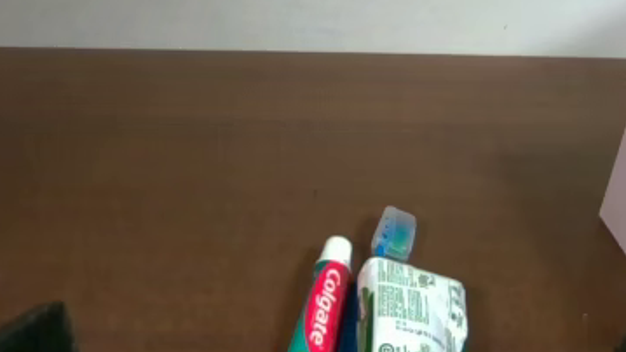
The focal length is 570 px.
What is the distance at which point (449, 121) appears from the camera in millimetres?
487

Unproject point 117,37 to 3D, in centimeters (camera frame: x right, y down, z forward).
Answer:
(-21.4, -15.3, 63.0)

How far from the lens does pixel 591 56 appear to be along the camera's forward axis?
0.594m

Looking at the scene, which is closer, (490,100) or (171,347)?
(171,347)

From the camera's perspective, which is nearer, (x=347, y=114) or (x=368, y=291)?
(x=368, y=291)

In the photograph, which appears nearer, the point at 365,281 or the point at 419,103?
the point at 365,281

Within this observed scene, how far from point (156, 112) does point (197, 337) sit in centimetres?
26.1

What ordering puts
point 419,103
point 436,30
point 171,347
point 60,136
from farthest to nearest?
point 436,30
point 419,103
point 60,136
point 171,347

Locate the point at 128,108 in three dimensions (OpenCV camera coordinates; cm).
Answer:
(-16.6, -6.1, 52.1)

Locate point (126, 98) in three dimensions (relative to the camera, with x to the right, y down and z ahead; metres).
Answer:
(-0.173, -0.073, 0.537)

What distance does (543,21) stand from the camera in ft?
1.887

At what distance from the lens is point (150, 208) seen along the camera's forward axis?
15.71 inches

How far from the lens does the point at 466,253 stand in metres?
0.352

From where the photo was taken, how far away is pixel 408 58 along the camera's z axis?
599 mm

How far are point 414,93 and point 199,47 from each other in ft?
0.818

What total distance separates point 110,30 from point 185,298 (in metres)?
0.403

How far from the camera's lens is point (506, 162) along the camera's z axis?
433mm

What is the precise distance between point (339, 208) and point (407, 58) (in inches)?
10.57

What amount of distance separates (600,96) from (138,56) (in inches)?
18.75

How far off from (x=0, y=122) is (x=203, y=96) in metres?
0.171

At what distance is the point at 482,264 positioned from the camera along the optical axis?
1.130ft

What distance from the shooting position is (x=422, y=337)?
25.3 centimetres

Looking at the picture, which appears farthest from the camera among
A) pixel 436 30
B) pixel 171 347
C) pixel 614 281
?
pixel 436 30
